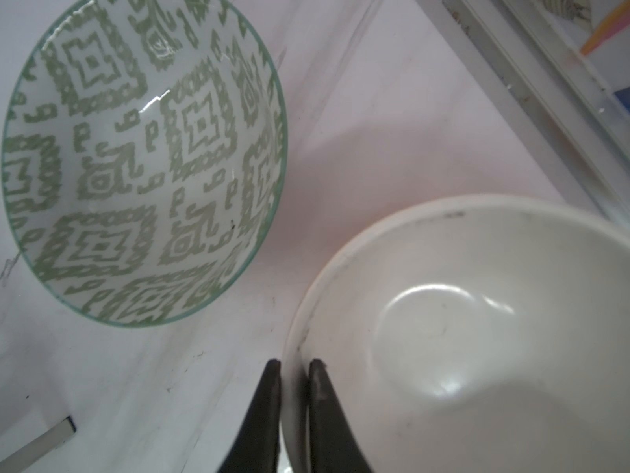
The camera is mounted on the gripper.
[request] Estimate the distance that separates the spot at pixel (524,425) and the spot at pixel (498,281).
A) 51 mm
B) 107 mm
C) 24 mm
D) 224 mm
[reply] A)
[request] What's the straight distance from the spot at pixel (445,168) over to the spot at pixel (258,414)?
A) 122 mm
B) 173 mm
C) 86 mm
[reply] A)
[request] I'd like to know the distance between the spot at pixel (19,397) and the spot at pixel (120,119).
A) 324 mm
B) 183 mm
[reply] B)
[request] Of the spot at pixel (120,119) and the spot at pixel (258,414), which has the smaller depth?
A) the spot at pixel (258,414)
B) the spot at pixel (120,119)
[reply] A)
[request] From this vantage point, how far off is the spot at pixel (498,281)?
A) 223 mm
B) 106 mm
[reply] B)
[request] Next: the spot at pixel (19,397) or the spot at pixel (445,168), which is closer to the camera?
A) the spot at pixel (445,168)
B) the spot at pixel (19,397)
[reply] A)
[request] What is the distance between the camera and the spot at pixel (257,64)?
A) 33 mm
B) 88 mm
C) 54 mm
[reply] B)
[request] please estimate depth for the spot at pixel (524,425)
A) 176 mm
B) 108 mm
[reply] B)
